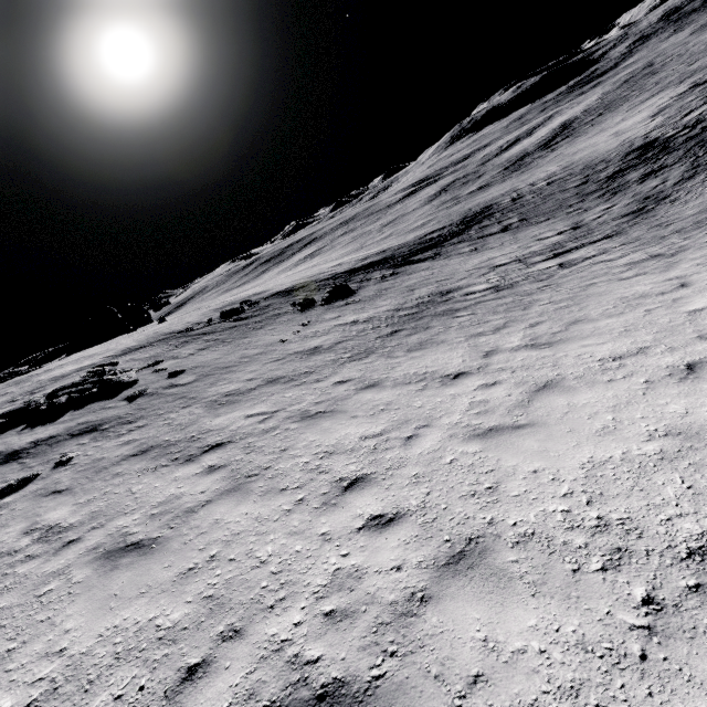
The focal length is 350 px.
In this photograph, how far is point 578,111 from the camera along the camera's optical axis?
5994cm

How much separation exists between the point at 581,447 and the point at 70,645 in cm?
661

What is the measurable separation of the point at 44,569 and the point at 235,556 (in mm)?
3315

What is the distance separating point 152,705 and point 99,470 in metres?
6.82

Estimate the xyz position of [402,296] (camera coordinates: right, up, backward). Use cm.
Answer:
(283, 327, -2034)

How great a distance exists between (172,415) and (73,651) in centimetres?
763

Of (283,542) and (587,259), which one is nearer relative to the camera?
(283,542)

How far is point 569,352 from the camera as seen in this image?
26.1 ft

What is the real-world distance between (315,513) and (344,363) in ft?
23.2

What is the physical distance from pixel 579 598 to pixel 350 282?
26.1 m

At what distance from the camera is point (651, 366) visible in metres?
6.30

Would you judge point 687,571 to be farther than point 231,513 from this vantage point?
No

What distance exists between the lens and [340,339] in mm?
15203

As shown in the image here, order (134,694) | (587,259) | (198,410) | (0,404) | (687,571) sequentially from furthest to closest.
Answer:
(0,404) > (587,259) > (198,410) > (134,694) > (687,571)

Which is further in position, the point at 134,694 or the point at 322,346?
the point at 322,346

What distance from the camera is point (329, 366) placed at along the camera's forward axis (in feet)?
39.5

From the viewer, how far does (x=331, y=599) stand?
3.65 metres

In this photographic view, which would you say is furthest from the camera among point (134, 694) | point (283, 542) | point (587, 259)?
point (587, 259)

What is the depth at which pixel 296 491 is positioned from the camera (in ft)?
18.7

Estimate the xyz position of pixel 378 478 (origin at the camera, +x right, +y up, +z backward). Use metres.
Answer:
(0.38, -1.94, -5.46)

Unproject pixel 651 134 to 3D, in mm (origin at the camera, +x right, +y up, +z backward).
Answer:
(26081, 19210, -30969)

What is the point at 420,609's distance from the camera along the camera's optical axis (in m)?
3.27

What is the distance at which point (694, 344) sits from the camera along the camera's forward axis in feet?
21.6
